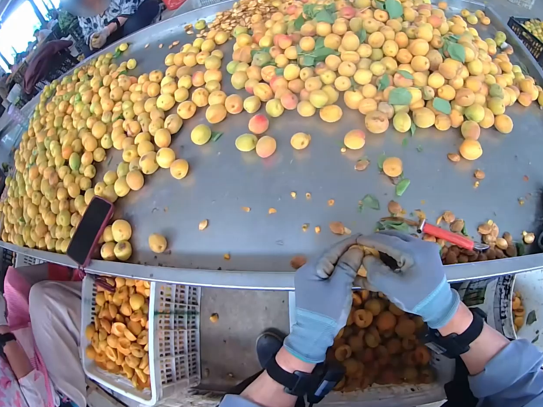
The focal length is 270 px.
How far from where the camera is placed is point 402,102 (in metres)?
0.462

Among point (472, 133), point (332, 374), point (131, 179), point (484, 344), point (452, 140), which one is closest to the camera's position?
point (484, 344)

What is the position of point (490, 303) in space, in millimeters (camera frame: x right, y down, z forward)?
(486, 235, 424)

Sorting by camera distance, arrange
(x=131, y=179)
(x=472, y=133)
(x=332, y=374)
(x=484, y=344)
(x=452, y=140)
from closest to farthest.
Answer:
(x=484, y=344) → (x=332, y=374) → (x=472, y=133) → (x=452, y=140) → (x=131, y=179)

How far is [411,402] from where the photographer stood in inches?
14.99

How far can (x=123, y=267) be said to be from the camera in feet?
1.526

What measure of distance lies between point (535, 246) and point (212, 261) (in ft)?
2.041

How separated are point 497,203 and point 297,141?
1.377ft

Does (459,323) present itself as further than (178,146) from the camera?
No

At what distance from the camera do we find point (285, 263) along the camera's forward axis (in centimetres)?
44.0

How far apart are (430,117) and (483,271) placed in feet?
1.076

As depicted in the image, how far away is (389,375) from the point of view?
0.501 metres

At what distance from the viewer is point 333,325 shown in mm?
266

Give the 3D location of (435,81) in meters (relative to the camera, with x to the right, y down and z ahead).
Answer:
(0.324, -0.263, 0.435)

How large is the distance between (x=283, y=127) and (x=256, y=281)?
33.8 centimetres

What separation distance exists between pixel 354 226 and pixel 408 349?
0.379 metres

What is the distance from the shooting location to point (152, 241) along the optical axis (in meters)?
0.490

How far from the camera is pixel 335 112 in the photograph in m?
0.511

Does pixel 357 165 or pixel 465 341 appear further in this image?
pixel 357 165

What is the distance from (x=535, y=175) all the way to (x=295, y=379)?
63.2cm

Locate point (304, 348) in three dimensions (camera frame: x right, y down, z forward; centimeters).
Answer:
(3.0, 16.3, 26.7)

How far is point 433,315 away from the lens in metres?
0.239

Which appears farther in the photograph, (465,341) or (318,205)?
(318,205)
